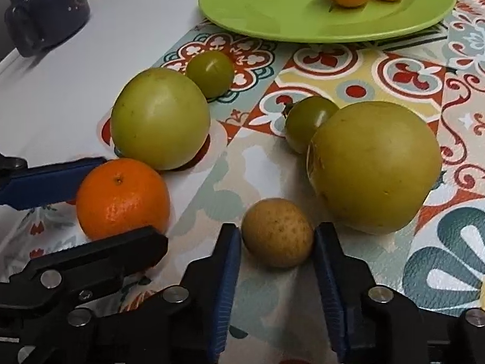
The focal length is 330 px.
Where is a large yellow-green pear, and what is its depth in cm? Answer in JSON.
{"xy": [373, 166], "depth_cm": 9.7}
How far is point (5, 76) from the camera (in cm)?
28.5
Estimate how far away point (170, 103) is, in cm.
13.5
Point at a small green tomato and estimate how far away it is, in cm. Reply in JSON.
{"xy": [310, 119], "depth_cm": 14.1}
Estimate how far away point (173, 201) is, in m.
0.149
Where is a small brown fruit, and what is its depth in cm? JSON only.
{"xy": [277, 230], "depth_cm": 10.8}
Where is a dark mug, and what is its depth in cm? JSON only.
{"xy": [50, 7], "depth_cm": 26.4}
